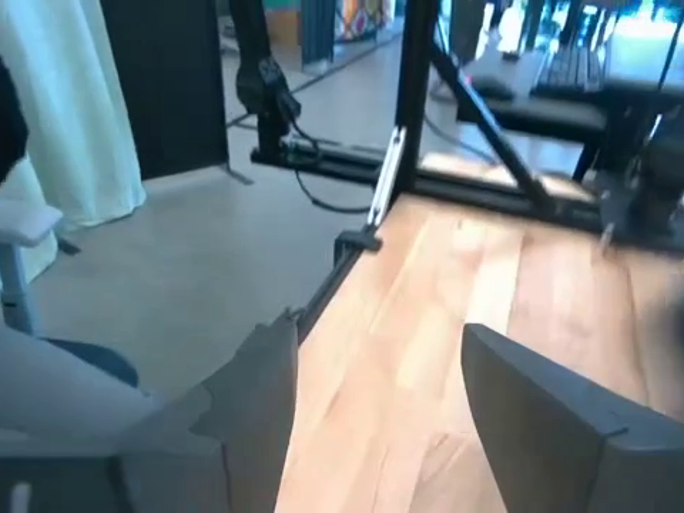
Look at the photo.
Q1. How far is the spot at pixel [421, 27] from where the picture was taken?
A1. ~59.8cm

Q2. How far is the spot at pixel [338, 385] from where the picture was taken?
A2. ~43.3cm

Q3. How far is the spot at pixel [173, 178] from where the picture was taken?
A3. ~258.1cm

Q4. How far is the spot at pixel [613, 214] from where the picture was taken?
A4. ~66.1cm

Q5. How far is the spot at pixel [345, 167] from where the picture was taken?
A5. ~79.6cm

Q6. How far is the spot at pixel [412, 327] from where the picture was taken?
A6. ~49.9cm

